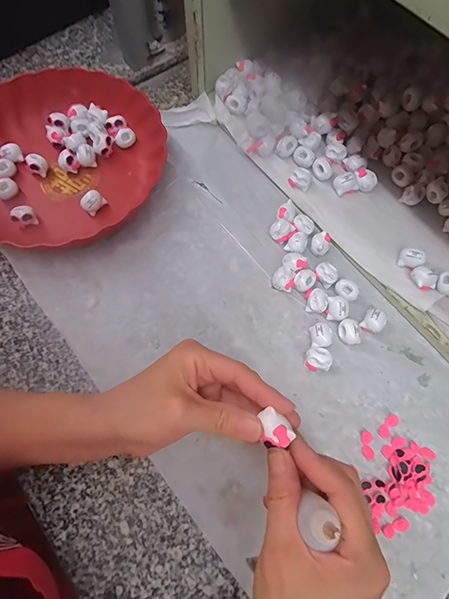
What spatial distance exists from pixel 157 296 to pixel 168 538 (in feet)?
0.735

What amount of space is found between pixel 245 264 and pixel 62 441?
0.247 meters

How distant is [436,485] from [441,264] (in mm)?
216

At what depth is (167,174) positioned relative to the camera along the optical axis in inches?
17.12

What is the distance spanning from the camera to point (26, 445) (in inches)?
10.11

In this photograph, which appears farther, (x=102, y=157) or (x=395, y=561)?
(x=102, y=157)

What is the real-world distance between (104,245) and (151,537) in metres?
0.295

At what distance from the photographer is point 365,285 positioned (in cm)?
39.7

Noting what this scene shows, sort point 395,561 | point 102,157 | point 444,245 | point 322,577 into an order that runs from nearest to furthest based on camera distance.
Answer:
point 322,577, point 395,561, point 444,245, point 102,157

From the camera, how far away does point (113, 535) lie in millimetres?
307

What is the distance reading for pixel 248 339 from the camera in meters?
0.369

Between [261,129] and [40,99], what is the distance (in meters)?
0.283

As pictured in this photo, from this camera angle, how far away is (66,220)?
1.390 ft

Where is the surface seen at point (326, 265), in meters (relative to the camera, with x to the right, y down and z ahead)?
(0.110, -0.037, 0.380)

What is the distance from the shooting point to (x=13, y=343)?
0.365m

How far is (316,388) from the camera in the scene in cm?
35.2

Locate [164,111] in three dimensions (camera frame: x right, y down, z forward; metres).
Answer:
(-0.078, -0.247, 0.466)

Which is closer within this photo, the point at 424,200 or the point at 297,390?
the point at 297,390

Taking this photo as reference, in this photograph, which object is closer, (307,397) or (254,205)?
(307,397)

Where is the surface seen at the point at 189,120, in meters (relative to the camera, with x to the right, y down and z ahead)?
(-0.046, -0.236, 0.468)

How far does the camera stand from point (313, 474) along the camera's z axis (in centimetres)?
21.0

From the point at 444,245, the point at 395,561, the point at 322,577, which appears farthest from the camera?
the point at 444,245

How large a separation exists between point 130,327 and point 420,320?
30.3cm
